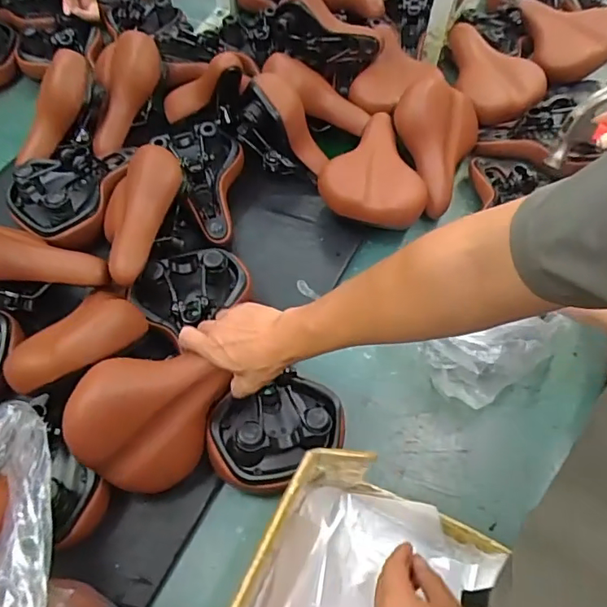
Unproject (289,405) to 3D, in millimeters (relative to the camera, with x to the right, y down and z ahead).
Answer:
(-20, 142, 747)

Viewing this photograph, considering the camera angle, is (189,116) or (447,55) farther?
(447,55)

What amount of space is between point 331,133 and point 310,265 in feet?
0.975

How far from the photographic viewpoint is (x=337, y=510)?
0.667 metres

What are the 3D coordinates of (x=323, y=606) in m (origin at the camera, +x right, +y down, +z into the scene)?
(0.023, 0.349, 0.619)

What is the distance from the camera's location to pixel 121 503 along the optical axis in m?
0.695

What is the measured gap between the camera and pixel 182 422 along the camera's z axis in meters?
0.663

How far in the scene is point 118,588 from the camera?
0.661 metres

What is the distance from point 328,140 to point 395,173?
0.577 ft

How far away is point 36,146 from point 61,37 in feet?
1.084

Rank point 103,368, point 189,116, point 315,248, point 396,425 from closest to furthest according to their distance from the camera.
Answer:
point 103,368, point 396,425, point 315,248, point 189,116

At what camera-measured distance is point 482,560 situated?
2.102 ft

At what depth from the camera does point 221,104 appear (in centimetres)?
102.3

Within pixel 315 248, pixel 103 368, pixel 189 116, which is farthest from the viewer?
pixel 189 116

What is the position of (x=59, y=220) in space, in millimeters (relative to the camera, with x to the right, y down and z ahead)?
(-418, -143, 922)

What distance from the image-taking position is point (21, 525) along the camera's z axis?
0.506 m

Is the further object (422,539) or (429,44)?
(429,44)

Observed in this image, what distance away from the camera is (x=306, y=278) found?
0.908 meters

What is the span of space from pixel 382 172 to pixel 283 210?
0.192 m

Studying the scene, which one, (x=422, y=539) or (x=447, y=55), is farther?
(x=447, y=55)

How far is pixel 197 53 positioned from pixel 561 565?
1160 millimetres

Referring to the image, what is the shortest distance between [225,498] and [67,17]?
1.110 m

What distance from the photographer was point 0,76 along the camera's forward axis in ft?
3.983
